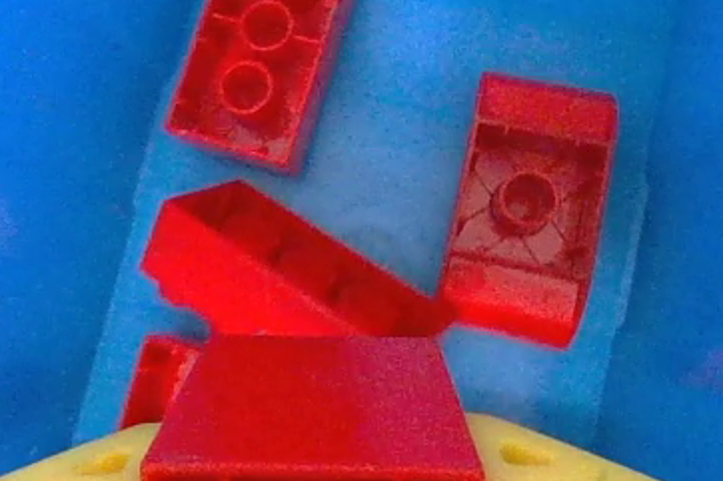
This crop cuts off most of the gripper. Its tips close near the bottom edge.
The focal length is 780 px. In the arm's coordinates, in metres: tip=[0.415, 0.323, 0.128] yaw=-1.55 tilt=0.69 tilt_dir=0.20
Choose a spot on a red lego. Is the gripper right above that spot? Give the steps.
Red lego: pixel (310, 460)
Going straight down, the gripper lands at: (311, 463)
Offset right in the image ≈ 0.004 m
Offset up in the image ≈ 0.004 m
Image right, in the arm's axes = (cos(yaw), sin(yaw)) = (cos(-1.55), sin(-1.55)) = (0.021, -1.000)
Image up, in the arm's axes = (-sin(yaw), cos(yaw)) = (1.000, 0.021)
Move = offset right × image right + offset up × image up = 0.004 × (0.021, -1.000) + 0.004 × (1.000, 0.021) = (0.004, -0.004) m
New position = tip + move = (0.415, 0.323) + (0.004, -0.004) = (0.419, 0.319) m
Distance to move = √(0.004² + (-0.004)²) = 0.006 m
Lined up (within 0.02 m)? 0.006 < 0.02, so yes
